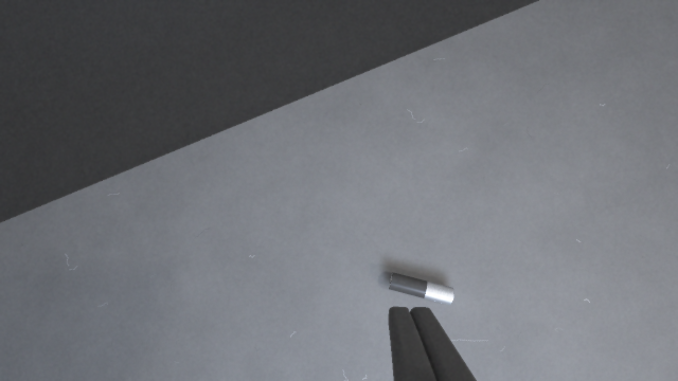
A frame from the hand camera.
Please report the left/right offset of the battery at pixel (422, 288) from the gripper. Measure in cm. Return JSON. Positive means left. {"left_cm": -4}
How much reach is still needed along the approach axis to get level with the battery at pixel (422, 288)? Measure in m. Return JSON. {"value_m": 0.15}
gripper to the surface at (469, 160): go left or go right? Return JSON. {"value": "right"}
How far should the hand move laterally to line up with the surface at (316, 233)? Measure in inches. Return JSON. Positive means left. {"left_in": 2}
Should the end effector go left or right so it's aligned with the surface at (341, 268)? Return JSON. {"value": "left"}
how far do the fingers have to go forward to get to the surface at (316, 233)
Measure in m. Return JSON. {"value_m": 0.19}
